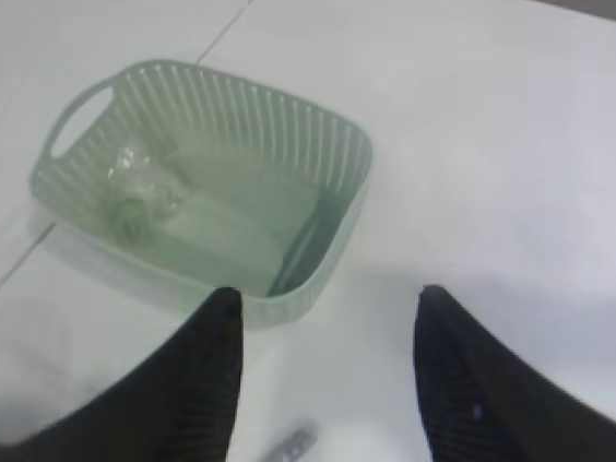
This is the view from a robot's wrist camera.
Operator: Right or left: which way to slide the gripper toward the basket at (270, 167)?
Robot: left
Operator: how far do the fingers have to go forward to get to the basket at (270, 167)
Robot: 32.6 centimetres
